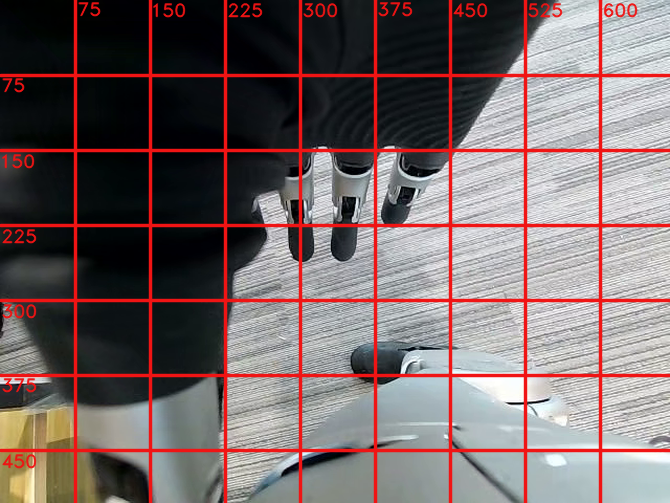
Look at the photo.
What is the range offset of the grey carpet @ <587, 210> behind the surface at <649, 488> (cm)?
That's about 41.9 cm.

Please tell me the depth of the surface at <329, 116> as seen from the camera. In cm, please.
6.6 cm from the camera.

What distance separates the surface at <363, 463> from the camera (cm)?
Somewhere near 9.7 cm.

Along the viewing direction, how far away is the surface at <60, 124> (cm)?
Approximately 3.6 cm.

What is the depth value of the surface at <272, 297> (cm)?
The camera is 60.3 cm from the surface at <272, 297>.

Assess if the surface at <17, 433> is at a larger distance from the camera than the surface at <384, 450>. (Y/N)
Y.

